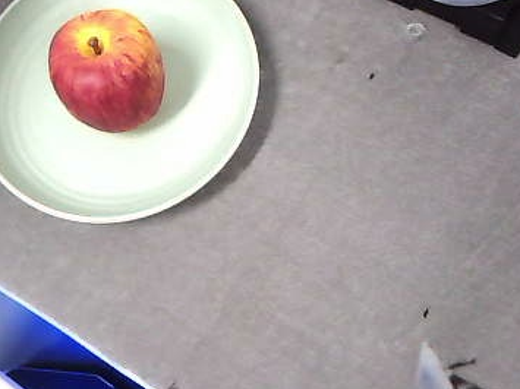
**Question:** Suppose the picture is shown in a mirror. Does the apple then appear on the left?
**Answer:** no

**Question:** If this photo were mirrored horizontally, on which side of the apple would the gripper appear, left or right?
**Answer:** left

